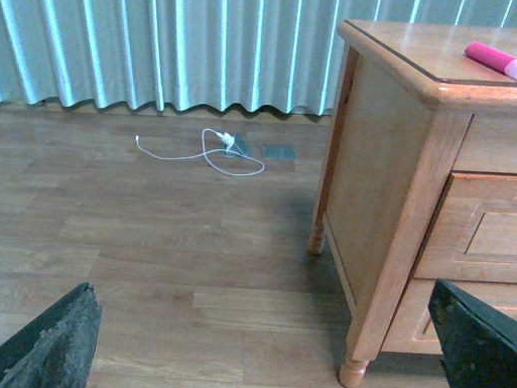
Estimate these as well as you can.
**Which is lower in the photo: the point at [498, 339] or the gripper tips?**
the point at [498, 339]

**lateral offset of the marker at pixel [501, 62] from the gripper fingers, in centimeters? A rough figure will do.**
27 centimeters to the right

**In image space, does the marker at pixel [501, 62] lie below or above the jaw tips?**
above

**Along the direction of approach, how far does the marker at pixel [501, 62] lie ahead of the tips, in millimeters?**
346 millimeters

